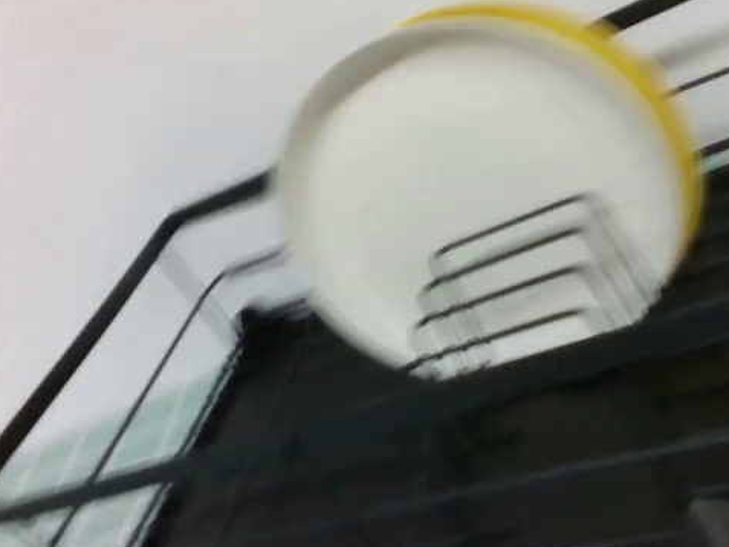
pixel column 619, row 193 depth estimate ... 433 millimeters
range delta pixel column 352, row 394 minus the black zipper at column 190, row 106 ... can't see any black zipper
